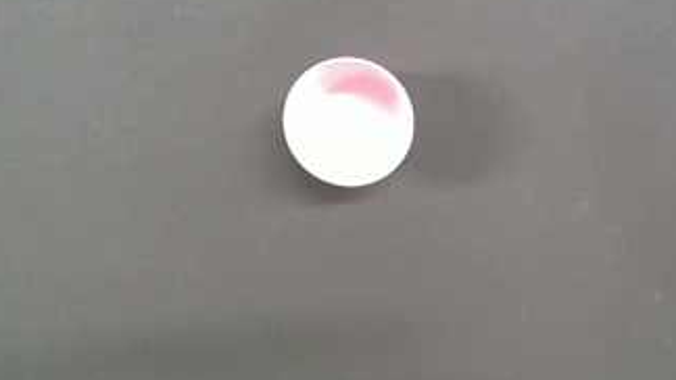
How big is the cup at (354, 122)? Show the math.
True span ≈ 8.1 cm
Opposite edges: (282, 122), (414, 122)
Span in the image = 414 - 282 = 132 px
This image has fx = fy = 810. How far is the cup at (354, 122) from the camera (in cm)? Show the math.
Distance from the camera = focal length · true span / span in the image = 810 · 8.1 / 132 = 49.7 cm
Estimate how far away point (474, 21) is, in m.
0.556
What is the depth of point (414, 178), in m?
0.575
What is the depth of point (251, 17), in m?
0.551
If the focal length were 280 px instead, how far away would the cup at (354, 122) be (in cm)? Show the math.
Distance from the camera = focal length · true span / span in the image = 280 · 8.1 / 132 = 17.2 cm
